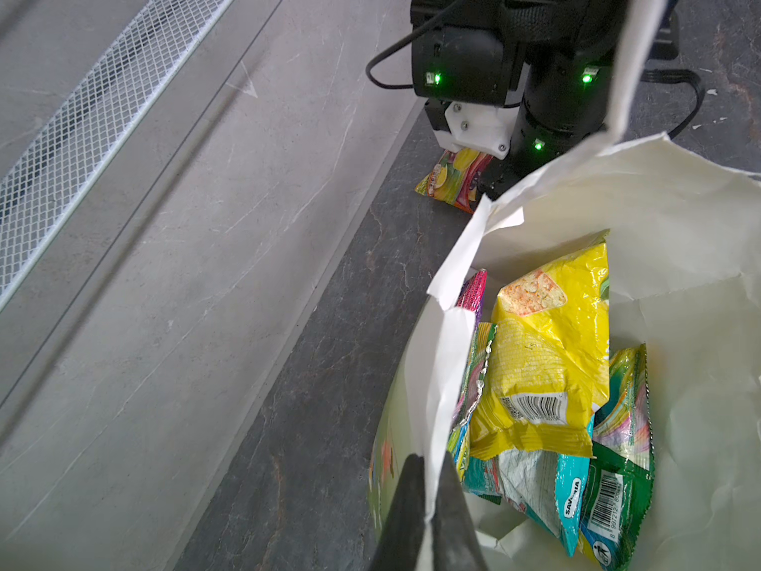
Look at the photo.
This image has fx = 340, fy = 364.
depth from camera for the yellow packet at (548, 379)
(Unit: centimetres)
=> 17.2
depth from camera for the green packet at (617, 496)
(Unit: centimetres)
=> 22.0
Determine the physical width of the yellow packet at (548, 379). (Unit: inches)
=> 2.3
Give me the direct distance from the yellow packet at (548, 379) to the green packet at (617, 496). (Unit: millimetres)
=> 115
